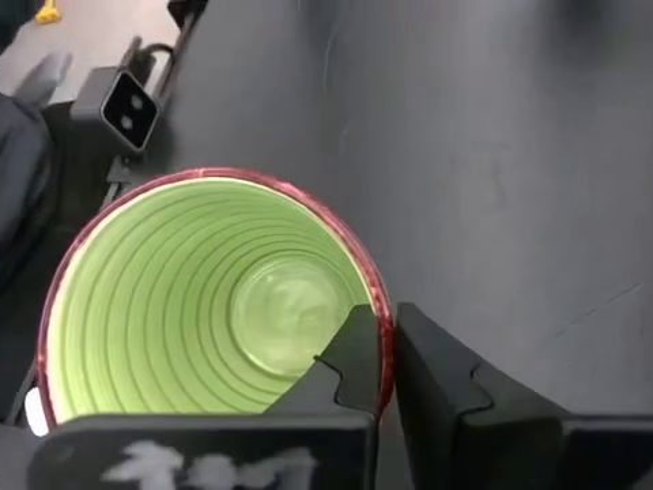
camera-to-point (626, 123) distance: 10.5 inches.
point (516, 192) depth (from camera): 10.3 inches.
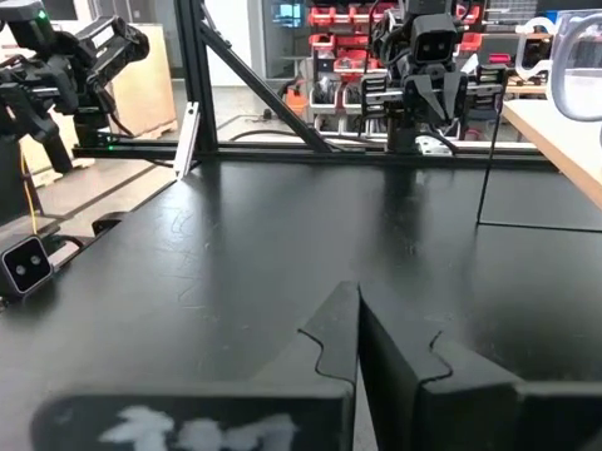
camera-to-point (586, 269) distance: 15.3 inches.
point (171, 291) depth (from camera): 15.5 inches.
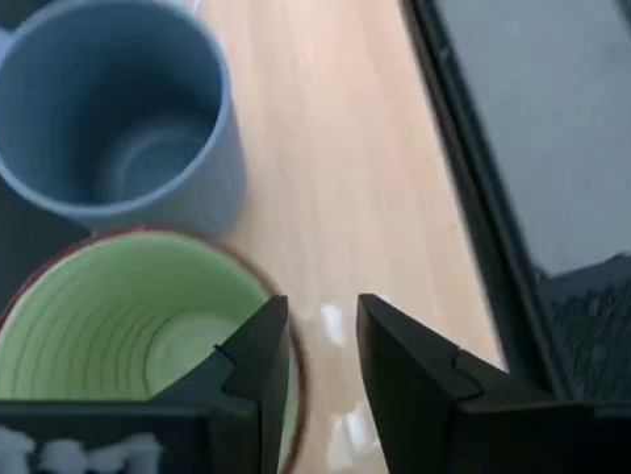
camera-to-point (588, 283) distance: 26.1 inches.
point (456, 202) depth (from camera): 9.1 inches.
